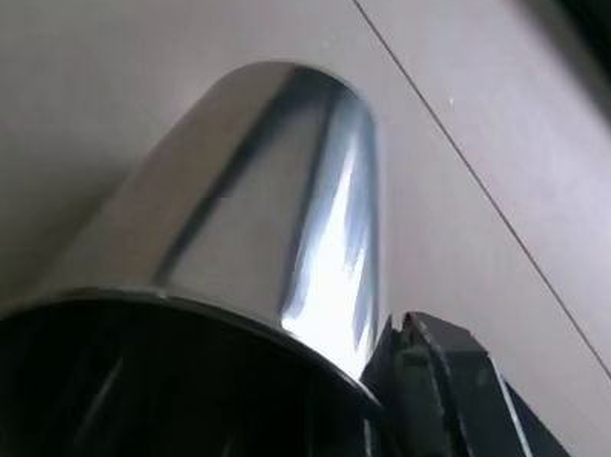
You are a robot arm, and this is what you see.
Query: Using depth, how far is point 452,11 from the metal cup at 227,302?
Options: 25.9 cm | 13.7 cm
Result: 25.9 cm
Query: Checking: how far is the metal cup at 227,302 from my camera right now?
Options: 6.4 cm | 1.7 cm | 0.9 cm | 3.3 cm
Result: 6.4 cm
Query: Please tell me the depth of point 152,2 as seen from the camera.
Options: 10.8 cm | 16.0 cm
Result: 16.0 cm
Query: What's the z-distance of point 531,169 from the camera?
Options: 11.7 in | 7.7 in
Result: 11.7 in
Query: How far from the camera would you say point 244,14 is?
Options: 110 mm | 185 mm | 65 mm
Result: 185 mm
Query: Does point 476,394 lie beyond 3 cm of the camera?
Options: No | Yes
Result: Yes
